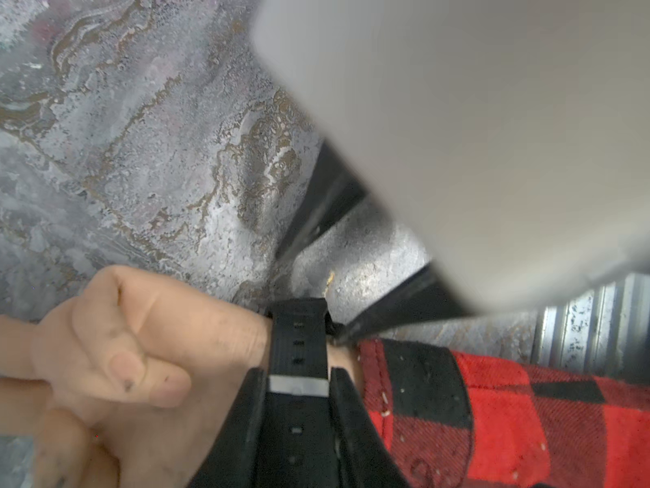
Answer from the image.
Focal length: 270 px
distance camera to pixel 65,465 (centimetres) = 9
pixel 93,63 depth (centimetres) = 13
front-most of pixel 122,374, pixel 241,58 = pixel 122,374
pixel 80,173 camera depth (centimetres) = 13
